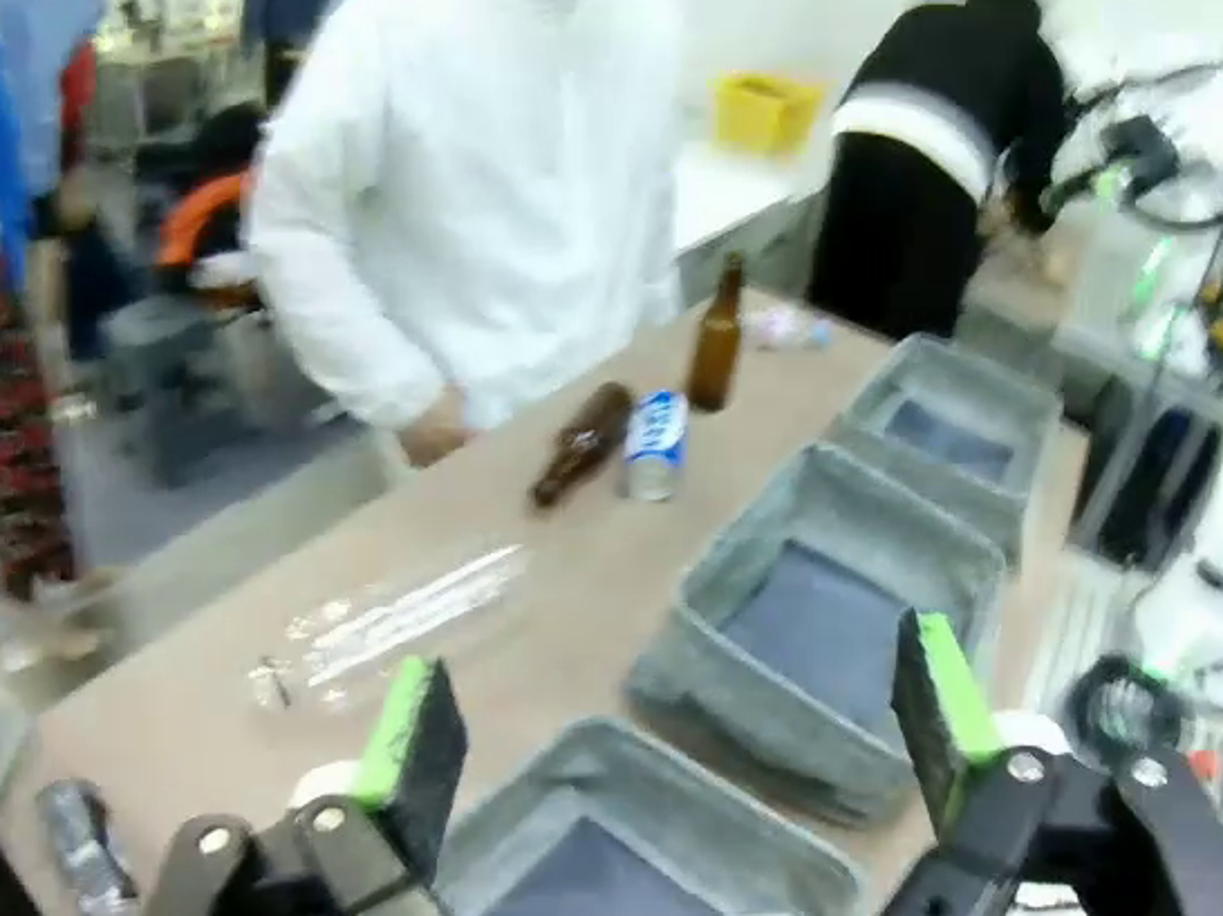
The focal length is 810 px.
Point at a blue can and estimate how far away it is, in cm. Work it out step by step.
Location: (657, 449)
Edges: (628, 443), (686, 449)
Size in the image = √((686 − 628)² + (449 − 443)²) = 58 px
Real size ≈ 5.8 cm
Distance from the camera = focal length × real size ÷ size in the image = 810 × 5.8 ÷ 58 = 81.0 cm
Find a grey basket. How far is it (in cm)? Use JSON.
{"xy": [726, 675], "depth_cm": 52.7}
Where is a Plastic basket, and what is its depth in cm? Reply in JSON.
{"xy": [764, 113], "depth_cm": 203.7}
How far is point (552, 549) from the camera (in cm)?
73.0
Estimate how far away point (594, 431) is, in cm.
80.1
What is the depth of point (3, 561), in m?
1.24
